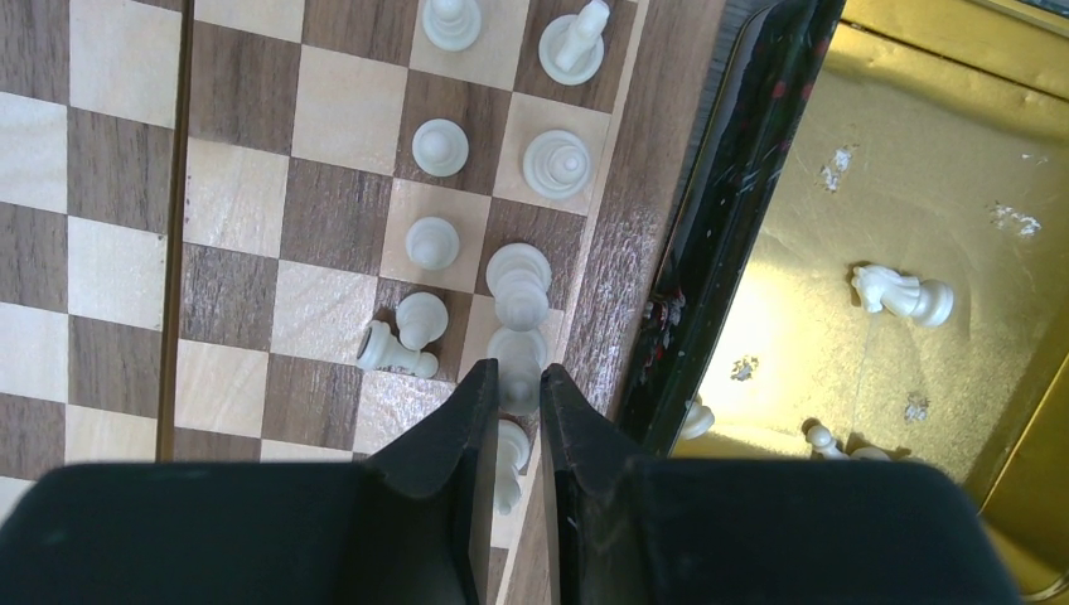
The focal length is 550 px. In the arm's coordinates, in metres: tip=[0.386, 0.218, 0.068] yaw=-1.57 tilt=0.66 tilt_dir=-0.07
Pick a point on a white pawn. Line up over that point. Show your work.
White pawn: pixel (517, 267)
Spot straight below the gripper: (516, 375)
Error right in the picture ≈ 0.001 m
Error up in the picture ≈ 0.027 m
Picture right, in the arm's axes = (cos(yaw), sin(yaw)) = (cos(-1.57), sin(-1.57)) = (0.001, -1.000)
Picture up, in the arm's axes = (-sin(yaw), cos(yaw)) = (1.000, 0.001)
Move = error right × picture right + error up × picture up = 0.001 × (0.001, -1.000) + 0.027 × (1.000, 0.001) = (0.027, -0.001) m
New position = tip + move = (0.386, 0.218) + (0.027, -0.001) = (0.413, 0.217) m
Length of the move = √(0.027² + (-0.001)²) = 0.027 m
Lined up before the move (within 0.02 m)? 0.027 ≥ 0.02, so no
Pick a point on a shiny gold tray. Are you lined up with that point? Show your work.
Shiny gold tray: pixel (941, 100)
Spot straight below the gripper: (516, 375)
Error right in the picture ≈ 0.148 m
Error up in the picture ≈ 0.081 m
Picture right, in the arm's axes = (cos(yaw), sin(yaw)) = (cos(-1.57), sin(-1.57)) = (0.001, -1.000)
Picture up, in the arm's axes = (-sin(yaw), cos(yaw)) = (1.000, 0.001)
Move = error right × picture right + error up × picture up = 0.148 × (0.001, -1.000) + 0.081 × (1.000, 0.001) = (0.081, -0.148) m
New position = tip + move = (0.386, 0.218) + (0.081, -0.148) = (0.467, 0.070) m
Length of the move = √(0.081² + (-0.148)²) = 0.169 m
Lined up (within 0.02 m)? 0.169 ≥ 0.02, so no
